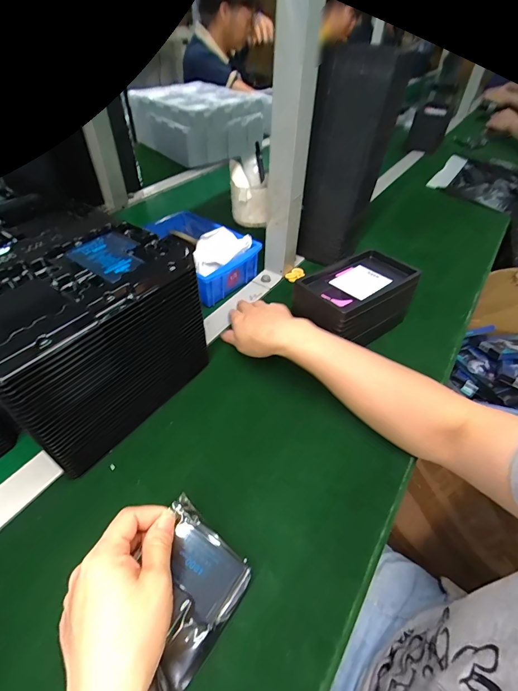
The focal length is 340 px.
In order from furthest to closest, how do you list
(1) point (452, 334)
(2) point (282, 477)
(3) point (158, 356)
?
(1) point (452, 334) → (3) point (158, 356) → (2) point (282, 477)

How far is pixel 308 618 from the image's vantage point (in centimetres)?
27.6

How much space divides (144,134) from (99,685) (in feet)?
4.344

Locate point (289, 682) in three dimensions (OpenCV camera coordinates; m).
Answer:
(0.023, 0.249, 0.250)

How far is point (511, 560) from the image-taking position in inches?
17.42

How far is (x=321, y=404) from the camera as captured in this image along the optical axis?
397 millimetres

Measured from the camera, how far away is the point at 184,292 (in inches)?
14.66

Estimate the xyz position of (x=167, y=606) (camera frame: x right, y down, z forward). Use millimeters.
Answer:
(-60, 171, 221)

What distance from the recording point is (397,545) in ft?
2.070

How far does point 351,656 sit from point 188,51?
2142 mm

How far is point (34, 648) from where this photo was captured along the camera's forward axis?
0.857 ft

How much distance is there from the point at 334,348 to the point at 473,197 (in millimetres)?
774

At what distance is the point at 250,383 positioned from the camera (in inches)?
16.45

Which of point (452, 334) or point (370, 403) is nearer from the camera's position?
point (370, 403)

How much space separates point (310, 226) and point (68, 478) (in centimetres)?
53.0

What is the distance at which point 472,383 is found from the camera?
0.793 m

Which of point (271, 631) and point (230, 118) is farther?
point (230, 118)

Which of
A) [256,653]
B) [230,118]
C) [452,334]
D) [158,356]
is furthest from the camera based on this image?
[230,118]

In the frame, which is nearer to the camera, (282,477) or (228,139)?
(282,477)

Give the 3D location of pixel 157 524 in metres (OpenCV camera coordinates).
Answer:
(-0.080, 0.141, 0.266)

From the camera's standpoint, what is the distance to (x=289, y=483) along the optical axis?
356 mm

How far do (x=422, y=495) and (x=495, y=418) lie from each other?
0.304 m

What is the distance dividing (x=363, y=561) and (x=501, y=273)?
0.725 meters
